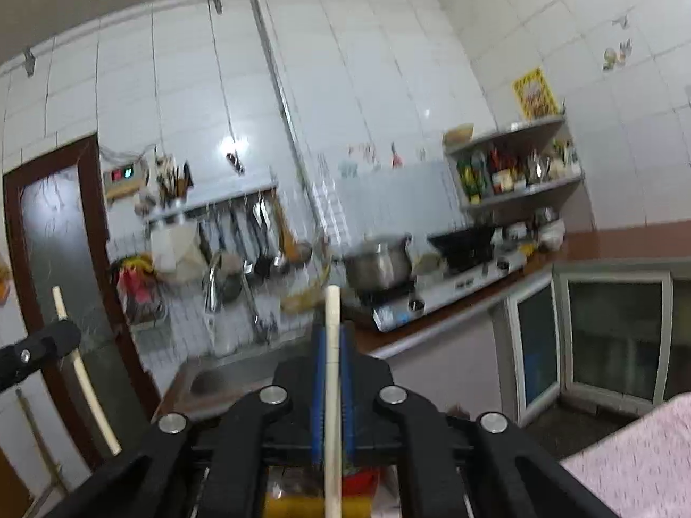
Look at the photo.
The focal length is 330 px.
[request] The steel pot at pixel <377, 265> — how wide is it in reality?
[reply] 9.3 in wide.
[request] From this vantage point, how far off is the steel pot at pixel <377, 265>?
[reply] Close to 44.8 in.
